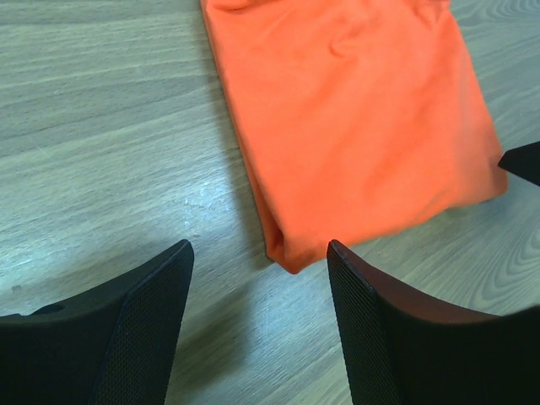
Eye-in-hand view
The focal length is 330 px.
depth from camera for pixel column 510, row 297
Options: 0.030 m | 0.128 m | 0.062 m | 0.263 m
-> 0.263 m
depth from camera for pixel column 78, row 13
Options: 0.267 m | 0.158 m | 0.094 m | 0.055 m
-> 0.158 m
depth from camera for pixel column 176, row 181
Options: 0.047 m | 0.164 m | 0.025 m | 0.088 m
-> 0.164 m
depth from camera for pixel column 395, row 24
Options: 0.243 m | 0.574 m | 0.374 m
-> 0.243 m
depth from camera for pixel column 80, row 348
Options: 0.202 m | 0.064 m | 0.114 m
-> 0.064 m
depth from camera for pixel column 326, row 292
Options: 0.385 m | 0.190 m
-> 0.190 m
